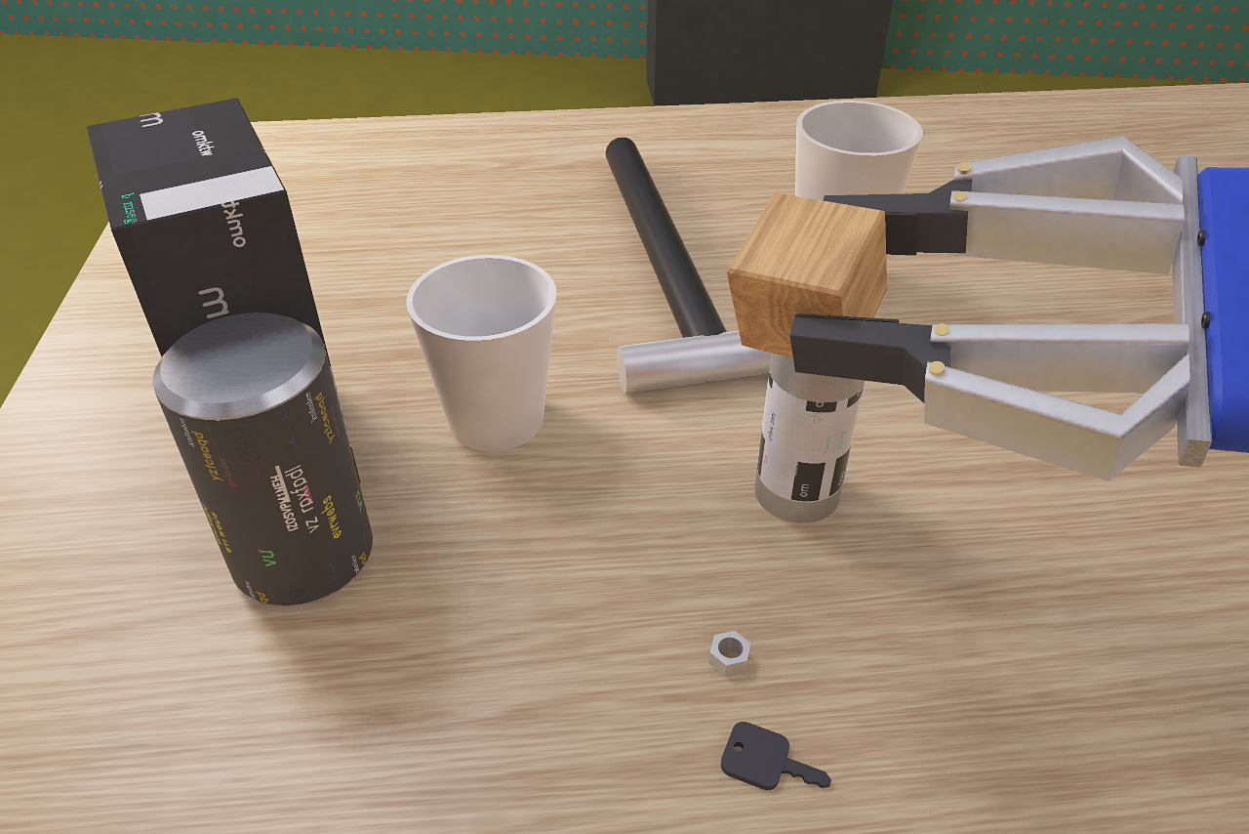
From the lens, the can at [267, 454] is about 0.383 meters away.
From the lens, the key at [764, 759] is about 0.388 meters away.
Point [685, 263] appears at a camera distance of 0.616 meters.
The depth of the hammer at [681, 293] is 0.594 meters.
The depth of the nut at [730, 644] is 0.428 meters.
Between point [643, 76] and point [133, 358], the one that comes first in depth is point [133, 358].
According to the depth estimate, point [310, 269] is 0.656 meters from the camera.
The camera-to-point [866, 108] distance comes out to 0.596 meters.
